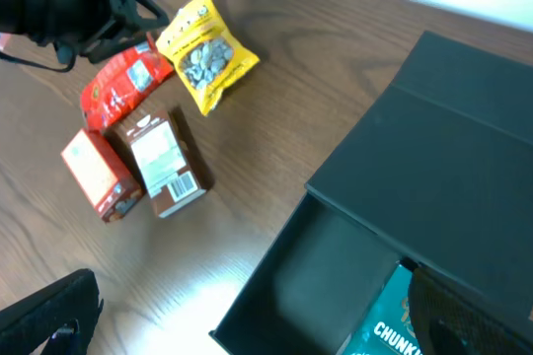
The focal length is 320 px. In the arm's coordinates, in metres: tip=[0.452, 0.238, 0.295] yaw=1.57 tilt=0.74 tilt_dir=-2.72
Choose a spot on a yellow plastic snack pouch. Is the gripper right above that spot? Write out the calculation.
Yellow plastic snack pouch: at (210, 59)
Going straight down, the gripper lands at: (341, 263)
Error right in the image ~ -0.160 m
Error up in the image ~ 0.278 m
Image right, in the arm's axes = (cos(yaw), sin(yaw)) = (cos(1.57), sin(1.57)) = (0.001, 1.000)
Image up, in the arm's axes = (-sin(yaw), cos(yaw)) = (-1.000, 0.001)
Move = error right * image right + error up * image up = -0.160 * (0.001, 1.000) + 0.278 * (-1.000, 0.001) = (-0.278, -0.160) m
New position = tip + move = (0.452, 0.238) + (-0.278, -0.160) = (0.174, 0.078) m
Length of the move = sqrt((-0.278)**2 + (-0.160)**2) = 0.321 m
Lined up (within 0.02 m)? 0.321 >= 0.02, so no
